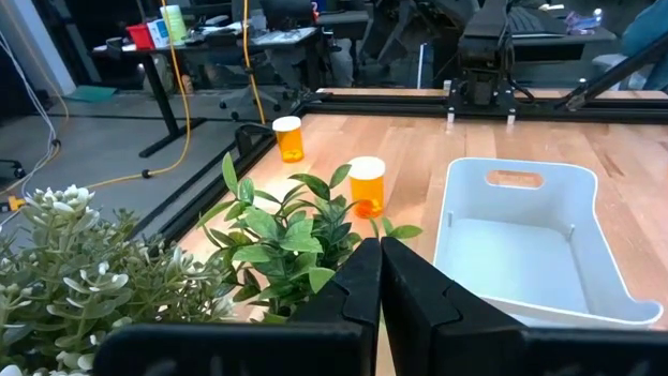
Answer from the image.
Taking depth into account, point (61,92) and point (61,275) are 408 cm apart.
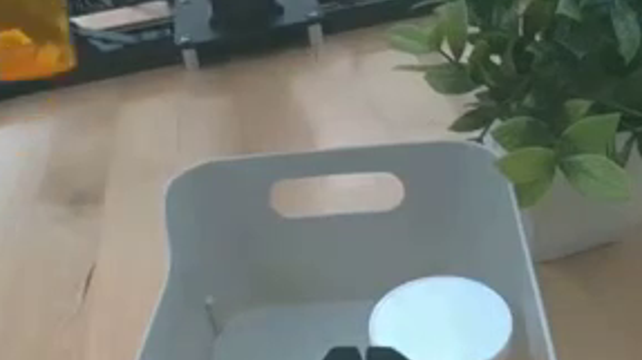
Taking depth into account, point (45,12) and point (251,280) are 16 cm apart.
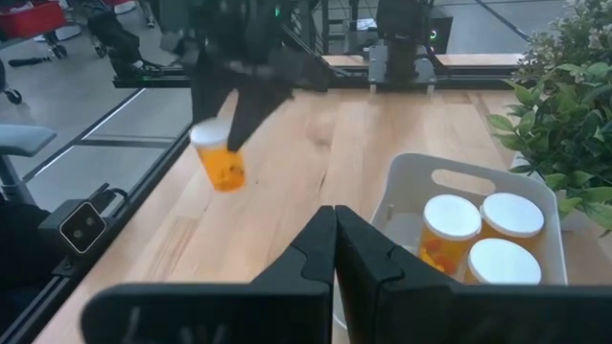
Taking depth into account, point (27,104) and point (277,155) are 351 cm apart.
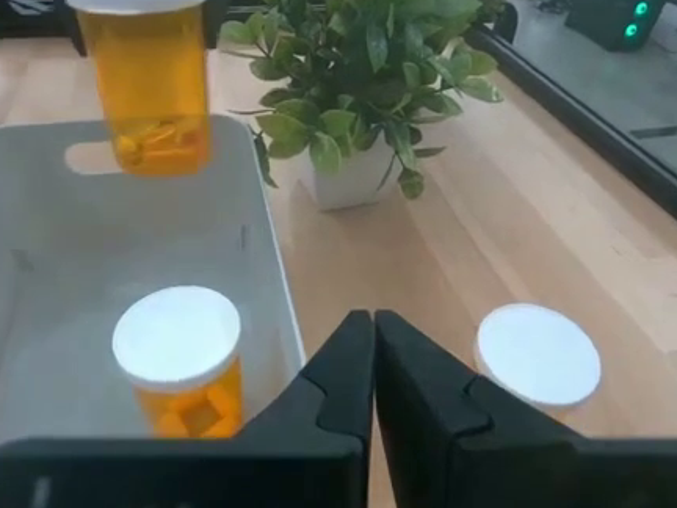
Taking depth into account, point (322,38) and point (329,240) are 12 cm apart.
